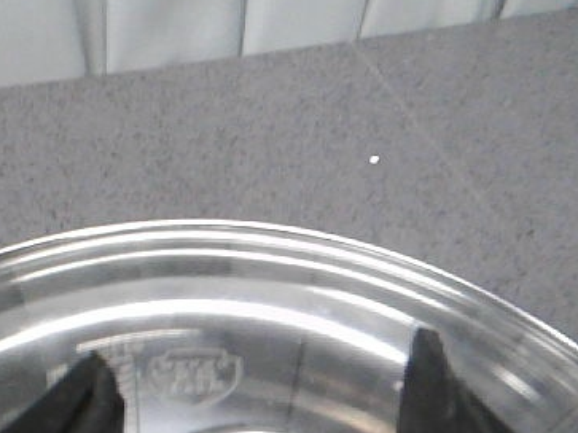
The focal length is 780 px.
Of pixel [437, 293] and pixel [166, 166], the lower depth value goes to pixel [437, 293].
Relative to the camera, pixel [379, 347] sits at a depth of 8.2 inches.
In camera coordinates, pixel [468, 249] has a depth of 17.2 inches.
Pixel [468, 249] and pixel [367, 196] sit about 2.6 inches from each other.
